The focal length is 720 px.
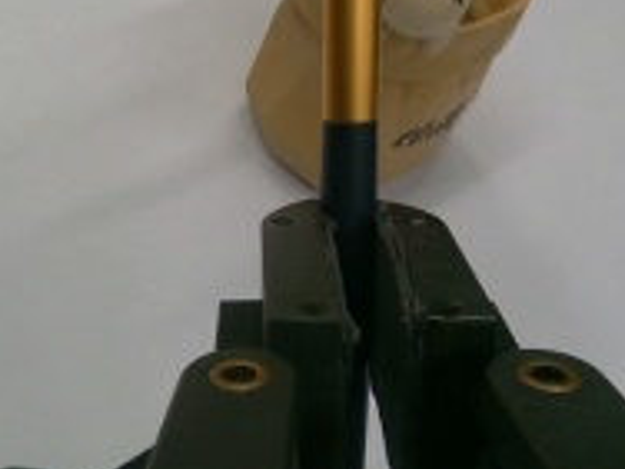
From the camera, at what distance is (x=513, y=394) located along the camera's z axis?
0.072m

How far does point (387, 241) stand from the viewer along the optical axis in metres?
0.096

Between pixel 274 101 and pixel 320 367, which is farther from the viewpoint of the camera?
pixel 274 101

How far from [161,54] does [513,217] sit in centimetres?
15.0

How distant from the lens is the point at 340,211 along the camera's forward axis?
0.101 m

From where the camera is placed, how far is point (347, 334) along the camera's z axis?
79 mm

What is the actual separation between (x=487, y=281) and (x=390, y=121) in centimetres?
7.1

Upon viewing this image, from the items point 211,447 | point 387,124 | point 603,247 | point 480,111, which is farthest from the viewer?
point 480,111

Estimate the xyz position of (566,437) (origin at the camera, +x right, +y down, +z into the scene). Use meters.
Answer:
(0.023, 0.018, 0.065)

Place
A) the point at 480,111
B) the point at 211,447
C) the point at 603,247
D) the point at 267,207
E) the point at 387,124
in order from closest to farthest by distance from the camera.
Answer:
the point at 211,447, the point at 387,124, the point at 267,207, the point at 603,247, the point at 480,111

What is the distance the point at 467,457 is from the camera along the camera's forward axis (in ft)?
0.269

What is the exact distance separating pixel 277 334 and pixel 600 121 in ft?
0.923

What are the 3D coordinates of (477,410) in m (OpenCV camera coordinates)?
(0.018, 0.019, 0.078)

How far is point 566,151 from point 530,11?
0.272ft

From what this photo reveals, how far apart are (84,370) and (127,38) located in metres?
0.138

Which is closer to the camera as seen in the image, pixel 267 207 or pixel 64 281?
pixel 64 281

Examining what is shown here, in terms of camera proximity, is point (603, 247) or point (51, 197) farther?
point (603, 247)

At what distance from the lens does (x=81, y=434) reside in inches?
7.98

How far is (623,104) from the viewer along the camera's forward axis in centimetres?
33.0

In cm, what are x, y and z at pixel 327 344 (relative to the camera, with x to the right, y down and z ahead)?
(0.2, 1.2, 7.8)

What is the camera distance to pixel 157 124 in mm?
264

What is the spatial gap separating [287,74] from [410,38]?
0.049 m

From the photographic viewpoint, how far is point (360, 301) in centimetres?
10.1
